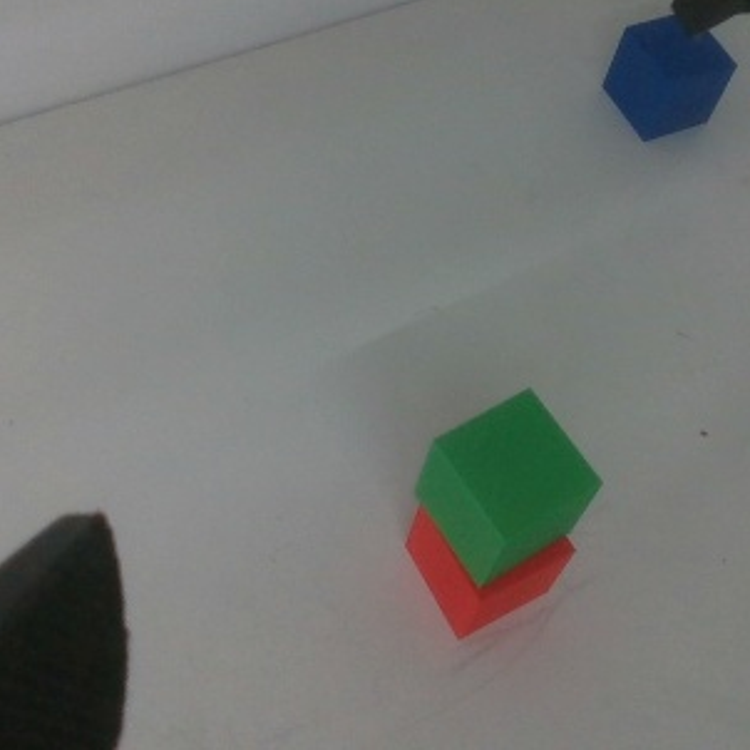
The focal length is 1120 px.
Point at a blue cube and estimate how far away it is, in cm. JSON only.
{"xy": [669, 75], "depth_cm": 67.8}
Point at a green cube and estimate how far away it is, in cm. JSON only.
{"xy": [510, 485], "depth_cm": 42.2}
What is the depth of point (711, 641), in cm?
52.4
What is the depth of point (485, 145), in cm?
70.1
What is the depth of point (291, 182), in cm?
66.5
